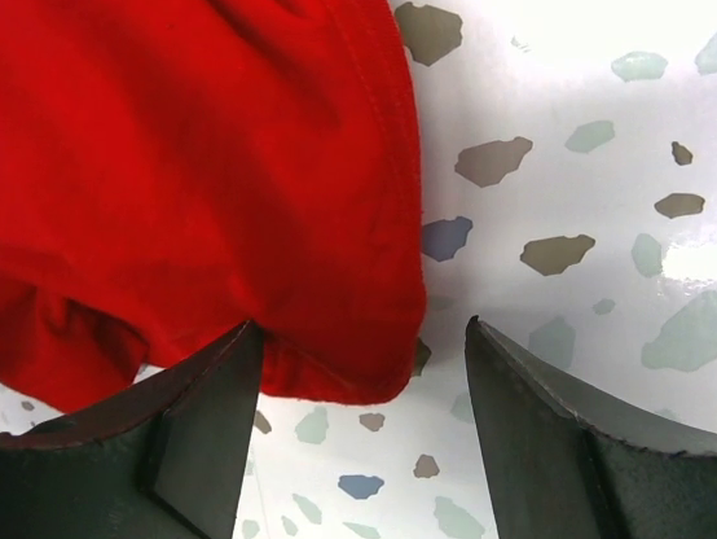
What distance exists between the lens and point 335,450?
192 millimetres

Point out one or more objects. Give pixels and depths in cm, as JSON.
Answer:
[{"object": "shirt", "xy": [177, 175], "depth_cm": 15.2}]

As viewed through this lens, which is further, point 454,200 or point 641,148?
point 454,200

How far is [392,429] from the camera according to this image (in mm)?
178

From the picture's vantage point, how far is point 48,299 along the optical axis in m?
0.186

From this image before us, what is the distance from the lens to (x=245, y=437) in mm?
129

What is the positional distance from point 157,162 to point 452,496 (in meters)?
0.147

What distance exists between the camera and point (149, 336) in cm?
18.2

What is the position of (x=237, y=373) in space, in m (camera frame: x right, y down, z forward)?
(-0.029, 0.025, 0.123)

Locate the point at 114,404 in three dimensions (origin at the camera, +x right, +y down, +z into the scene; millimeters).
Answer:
(-42, 23, 87)

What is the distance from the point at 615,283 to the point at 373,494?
0.384 ft

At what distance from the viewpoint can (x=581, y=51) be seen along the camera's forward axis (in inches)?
4.81

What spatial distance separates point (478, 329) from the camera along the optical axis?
5.49 inches

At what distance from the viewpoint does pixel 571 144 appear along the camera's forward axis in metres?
0.129

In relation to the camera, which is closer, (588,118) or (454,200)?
(588,118)

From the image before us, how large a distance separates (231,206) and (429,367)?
8.0 centimetres

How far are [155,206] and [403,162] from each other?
7.6 centimetres

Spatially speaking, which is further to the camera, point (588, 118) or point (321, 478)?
point (321, 478)
